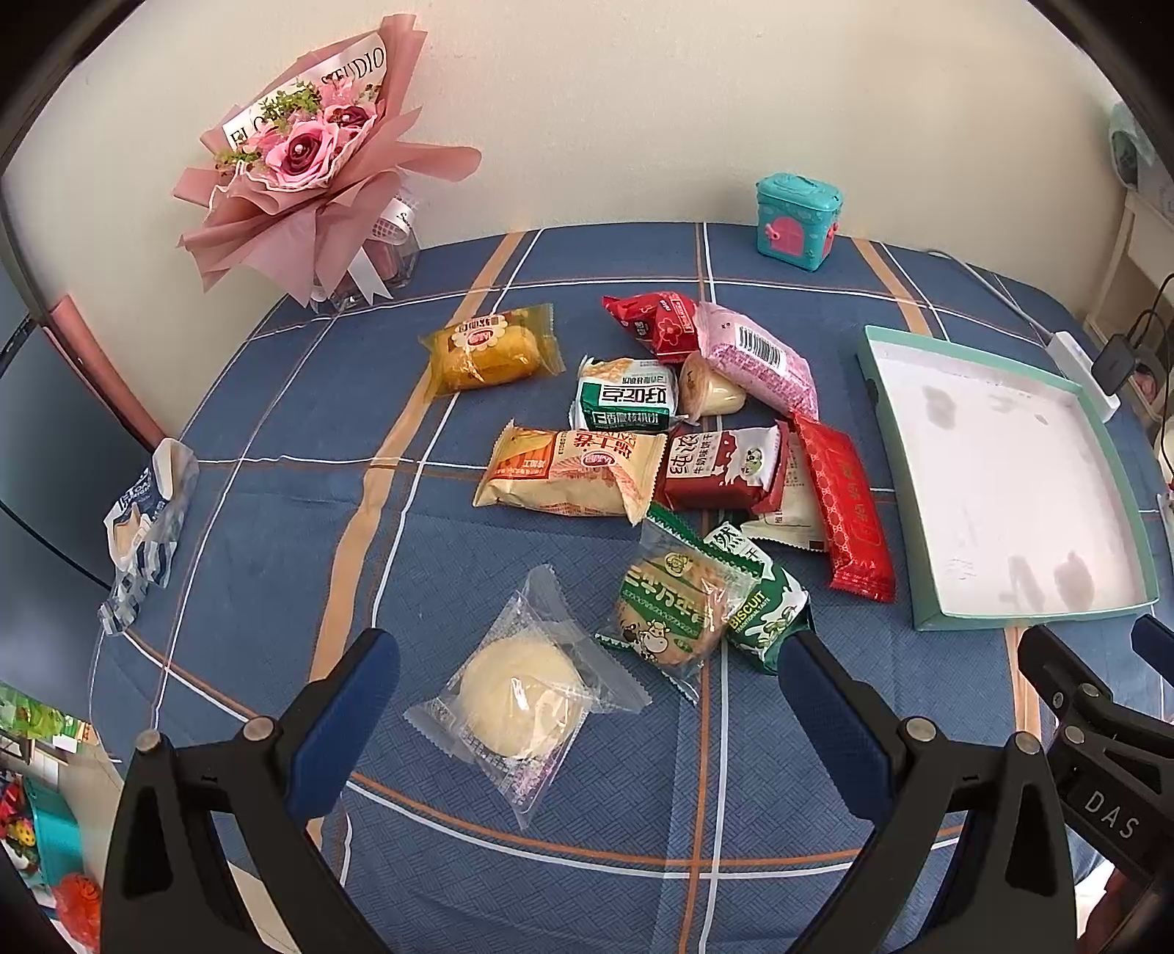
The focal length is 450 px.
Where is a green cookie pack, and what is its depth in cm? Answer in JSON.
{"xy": [672, 606], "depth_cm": 19.2}
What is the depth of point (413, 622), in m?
0.24
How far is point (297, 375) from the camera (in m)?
0.41
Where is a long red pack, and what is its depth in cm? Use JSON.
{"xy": [844, 507], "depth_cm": 21.0}
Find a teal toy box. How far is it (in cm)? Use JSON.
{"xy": [797, 221], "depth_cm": 33.7}
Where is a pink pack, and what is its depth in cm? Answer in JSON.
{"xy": [760, 360], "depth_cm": 24.2}
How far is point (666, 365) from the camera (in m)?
0.29
